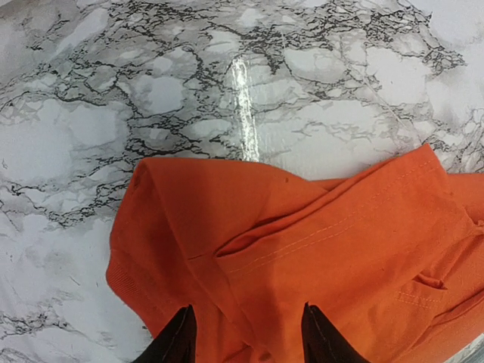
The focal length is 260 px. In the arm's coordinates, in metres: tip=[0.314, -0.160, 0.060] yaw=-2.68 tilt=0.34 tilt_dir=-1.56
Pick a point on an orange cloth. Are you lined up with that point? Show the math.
Orange cloth: pixel (240, 241)
Going straight down, the gripper lands at: (238, 277)
Error right in the image ≈ 0.002 m
Error up in the image ≈ 0.019 m
Image right, in the arm's axes = (cos(yaw), sin(yaw)) = (cos(-2.68), sin(-2.68)) = (-0.895, -0.445)
Image up, in the arm's axes = (-sin(yaw), cos(yaw)) = (0.445, -0.895)
Move = error right · image right + error up · image up = 0.002 · (-0.895, -0.445) + 0.019 · (0.445, -0.895) = (0.007, -0.018) m
Goal = tip + move = (0.314, -0.160) + (0.007, -0.018) = (0.321, -0.178) m
Length of the move = √(0.007² + (-0.018)²) = 0.019 m
Lined up (within 0.02 m)? 0.019 < 0.02, so yes
